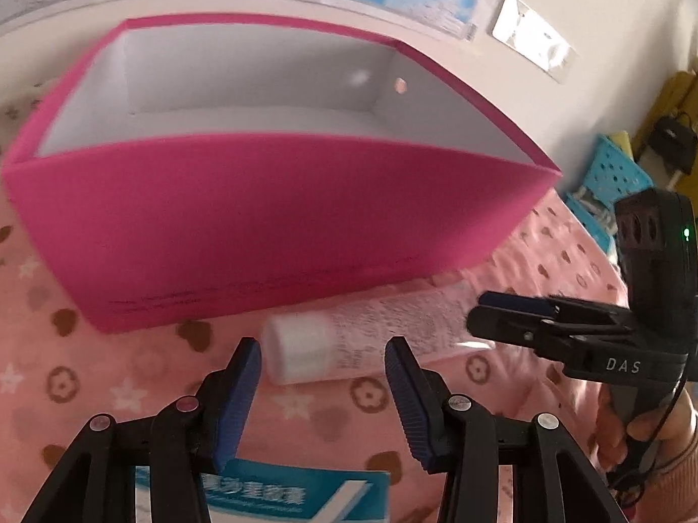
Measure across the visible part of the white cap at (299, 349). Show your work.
True size ~ 3.1 cm
Edge pixels: (296, 313), (302, 382)
Size in pixels = sqrt((302 - 296)**2 + (382 - 313)**2) = 69 px
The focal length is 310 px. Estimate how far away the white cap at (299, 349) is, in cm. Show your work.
Distance from the camera = focal length * true size / size in pixels = 310 * 3.1 / 69 = 13.9 cm
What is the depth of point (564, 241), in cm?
31.7
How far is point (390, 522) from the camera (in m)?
0.106
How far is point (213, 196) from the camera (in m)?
0.092
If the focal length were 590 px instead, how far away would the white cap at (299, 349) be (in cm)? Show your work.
Distance from the camera = focal length * true size / size in pixels = 590 * 3.1 / 69 = 26.5 cm
